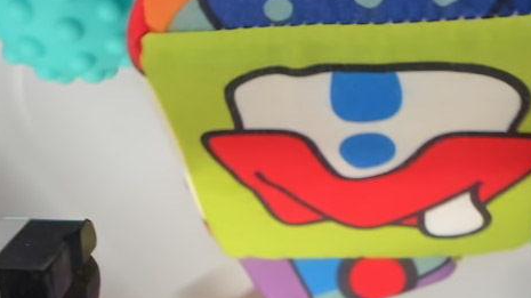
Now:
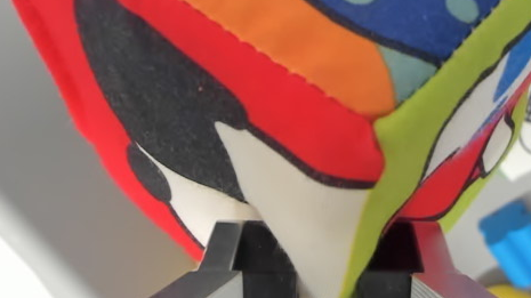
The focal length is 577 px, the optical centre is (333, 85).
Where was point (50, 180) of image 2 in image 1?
out of view
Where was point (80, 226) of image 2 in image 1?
out of view
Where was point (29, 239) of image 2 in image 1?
out of view
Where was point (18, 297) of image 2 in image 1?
out of view
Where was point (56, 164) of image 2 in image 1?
out of view
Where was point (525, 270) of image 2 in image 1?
out of view
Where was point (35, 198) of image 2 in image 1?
out of view
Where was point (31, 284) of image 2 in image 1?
out of view
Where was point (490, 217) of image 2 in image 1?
out of view
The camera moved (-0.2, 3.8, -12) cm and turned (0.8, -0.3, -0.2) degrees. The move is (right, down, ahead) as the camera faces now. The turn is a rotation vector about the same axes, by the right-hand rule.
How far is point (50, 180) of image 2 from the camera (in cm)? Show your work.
Same point in image 1: out of view, so can't triangulate
Depth ≈ 33.3 cm
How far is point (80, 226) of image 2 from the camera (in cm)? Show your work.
Same point in image 1: out of view, so can't triangulate
Depth ≈ 33.5 cm
